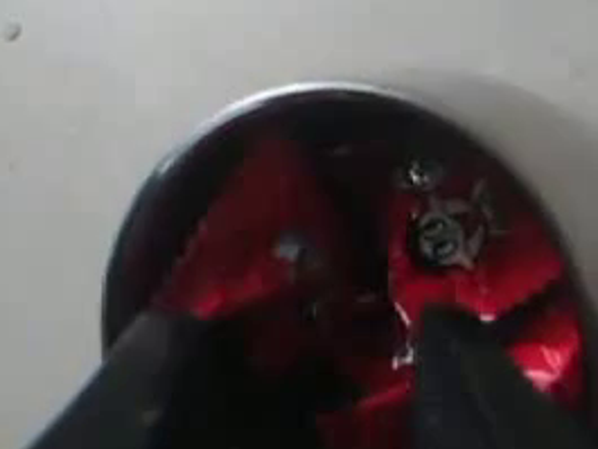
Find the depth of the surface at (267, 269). 156 mm.
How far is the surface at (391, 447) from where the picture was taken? 162 mm.
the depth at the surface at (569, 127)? 191 mm.
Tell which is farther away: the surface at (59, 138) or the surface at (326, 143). The surface at (59, 138).
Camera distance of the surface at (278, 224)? 156 mm.
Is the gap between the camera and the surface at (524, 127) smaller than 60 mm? No.
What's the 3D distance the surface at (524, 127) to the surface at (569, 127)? 40 mm.
